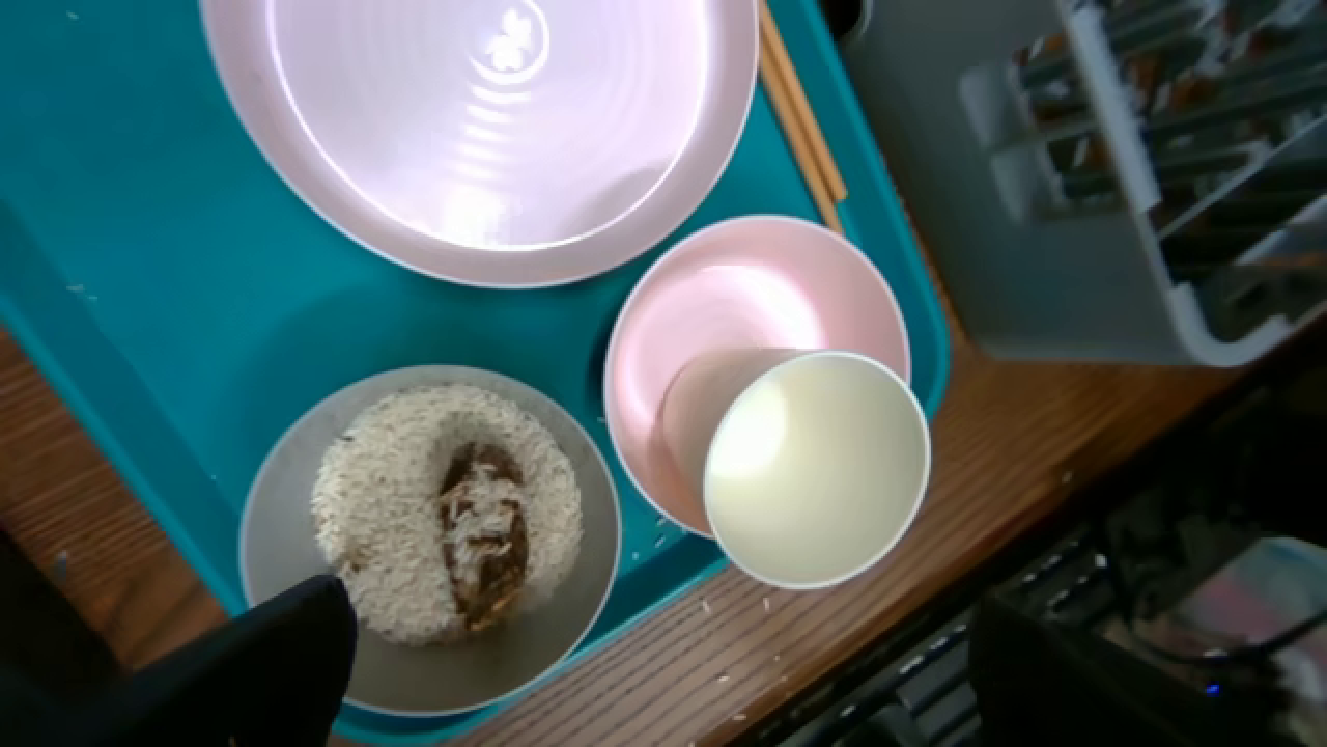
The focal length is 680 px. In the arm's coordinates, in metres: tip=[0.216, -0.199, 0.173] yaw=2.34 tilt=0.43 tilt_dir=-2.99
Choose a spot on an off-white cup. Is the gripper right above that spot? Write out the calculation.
Off-white cup: at (813, 467)
Going straight down, the gripper lands at: (557, 427)
Gap right in the picture ≈ 0.093 m
Gap up in the picture ≈ -0.016 m
Picture right, in the arm's axes = (cos(yaw), sin(yaw)) = (cos(2.34), sin(2.34)) = (-0.696, 0.718)
Picture up, in the arm's axes = (-sin(yaw), cos(yaw)) = (-0.718, -0.696)
Move = gap right · picture right + gap up · picture up = 0.093 · (-0.696, 0.718) + (-0.016) · (-0.718, -0.696) = (-0.053, 0.078) m
Target = tip + move = (0.216, -0.199) + (-0.053, 0.078) = (0.163, -0.121) m
Distance to move = √((-0.053)² + 0.078²) = 0.094 m
Lined up (within 0.02 m)? 0.094 ≥ 0.02, so no
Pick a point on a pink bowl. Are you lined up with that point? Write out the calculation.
Pink bowl: at (726, 312)
Going straight down, the gripper lands at: (557, 427)
Gap right in the picture ≈ 0.071 m
Gap up in the picture ≈ 0.040 m
Picture right, in the arm's axes = (cos(yaw), sin(yaw)) = (cos(2.34), sin(2.34)) = (-0.696, 0.718)
Picture up, in the arm's axes = (-sin(yaw), cos(yaw)) = (-0.718, -0.696)
Move = gap right · picture right + gap up · picture up = 0.071 · (-0.696, 0.718) + 0.040 · (-0.718, -0.696) = (-0.078, 0.023) m
Target = tip + move = (0.216, -0.199) + (-0.078, 0.023) = (0.138, -0.176) m
Distance to move = √((-0.078)² + 0.023²) = 0.081 m
Lined up (within 0.02 m)? 0.081 ≥ 0.02, so no
